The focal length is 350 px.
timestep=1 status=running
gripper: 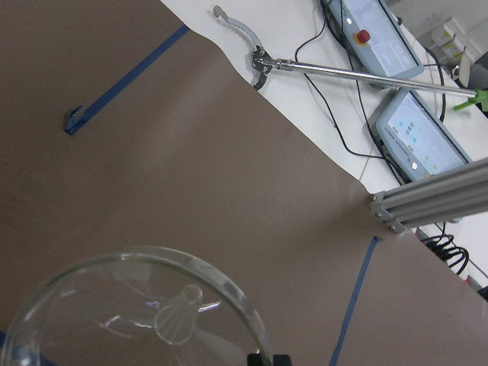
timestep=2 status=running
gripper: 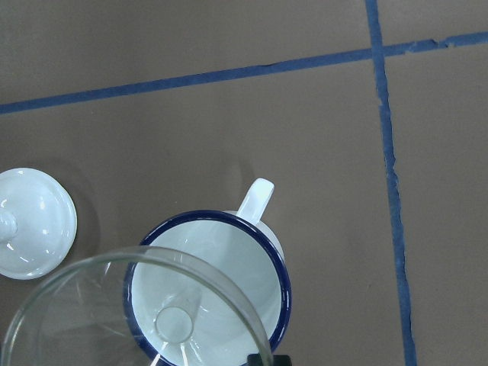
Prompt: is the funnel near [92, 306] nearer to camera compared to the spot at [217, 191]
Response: yes

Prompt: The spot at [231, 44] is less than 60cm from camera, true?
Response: yes

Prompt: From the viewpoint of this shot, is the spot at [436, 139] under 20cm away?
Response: no

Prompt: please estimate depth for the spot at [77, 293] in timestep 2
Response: about 21.6cm

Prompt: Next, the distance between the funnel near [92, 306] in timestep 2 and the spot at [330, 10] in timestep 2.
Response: about 30.2cm

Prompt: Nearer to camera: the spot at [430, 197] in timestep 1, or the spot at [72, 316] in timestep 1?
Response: the spot at [72, 316] in timestep 1

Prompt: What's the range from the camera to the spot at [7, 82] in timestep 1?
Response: about 34.1cm

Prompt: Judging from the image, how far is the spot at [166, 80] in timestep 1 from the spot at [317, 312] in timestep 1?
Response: about 33.9cm

